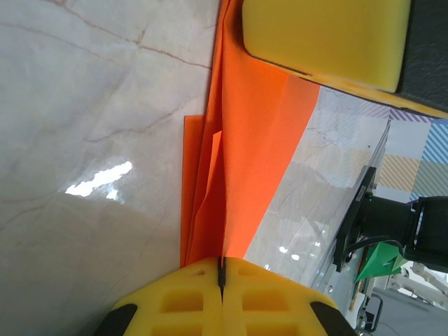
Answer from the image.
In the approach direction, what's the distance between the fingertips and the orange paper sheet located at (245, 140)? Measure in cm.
About 2 cm.

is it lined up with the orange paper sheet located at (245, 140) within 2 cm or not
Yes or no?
no

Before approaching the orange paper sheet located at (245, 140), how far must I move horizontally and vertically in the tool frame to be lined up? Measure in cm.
Right 1 cm / up 4 cm.

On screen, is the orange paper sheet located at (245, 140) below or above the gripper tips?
Above.

